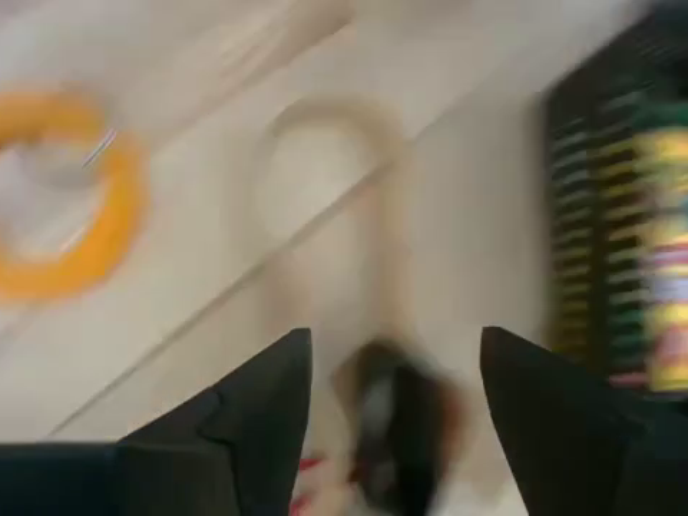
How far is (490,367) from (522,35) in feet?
0.501

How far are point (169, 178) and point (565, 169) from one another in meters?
0.137

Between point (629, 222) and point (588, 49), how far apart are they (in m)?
0.097

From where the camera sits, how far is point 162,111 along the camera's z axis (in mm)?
136

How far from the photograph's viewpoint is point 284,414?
0.079 m

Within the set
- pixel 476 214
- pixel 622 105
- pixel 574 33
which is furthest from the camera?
pixel 574 33

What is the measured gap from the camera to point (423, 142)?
171 mm

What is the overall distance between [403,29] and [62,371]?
0.155 m

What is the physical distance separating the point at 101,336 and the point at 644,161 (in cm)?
19.0

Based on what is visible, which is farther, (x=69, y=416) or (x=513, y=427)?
(x=69, y=416)

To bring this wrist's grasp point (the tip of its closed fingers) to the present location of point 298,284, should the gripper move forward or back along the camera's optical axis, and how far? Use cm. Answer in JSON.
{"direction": "forward", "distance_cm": 4.3}

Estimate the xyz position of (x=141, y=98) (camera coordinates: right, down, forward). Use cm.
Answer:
(-5.8, -4.5, 13.4)

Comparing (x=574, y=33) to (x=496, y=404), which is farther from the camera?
(x=574, y=33)

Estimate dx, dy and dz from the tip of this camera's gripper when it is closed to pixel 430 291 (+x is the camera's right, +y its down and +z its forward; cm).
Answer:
(1.8, -0.8, 6.3)

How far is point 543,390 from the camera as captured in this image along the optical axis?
7.7 cm

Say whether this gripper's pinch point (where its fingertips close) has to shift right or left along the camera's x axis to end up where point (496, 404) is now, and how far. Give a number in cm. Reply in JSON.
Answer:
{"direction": "right", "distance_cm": 1.8}

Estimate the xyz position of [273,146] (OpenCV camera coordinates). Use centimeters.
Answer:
(-2.2, -3.5, 14.8)

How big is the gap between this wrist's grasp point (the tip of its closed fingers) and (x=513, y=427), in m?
0.031

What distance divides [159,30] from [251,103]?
0.032m

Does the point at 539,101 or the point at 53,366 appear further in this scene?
the point at 539,101

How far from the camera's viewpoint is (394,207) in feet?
0.543

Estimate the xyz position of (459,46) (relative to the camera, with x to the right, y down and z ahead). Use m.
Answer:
(0.044, -0.081, 0.177)

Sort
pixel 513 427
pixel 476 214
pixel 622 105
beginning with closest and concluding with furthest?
pixel 513 427 < pixel 622 105 < pixel 476 214

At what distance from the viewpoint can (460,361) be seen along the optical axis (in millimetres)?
177

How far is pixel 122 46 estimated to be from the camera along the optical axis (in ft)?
0.433

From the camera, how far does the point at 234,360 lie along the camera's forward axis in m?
0.143

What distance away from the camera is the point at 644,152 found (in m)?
0.161
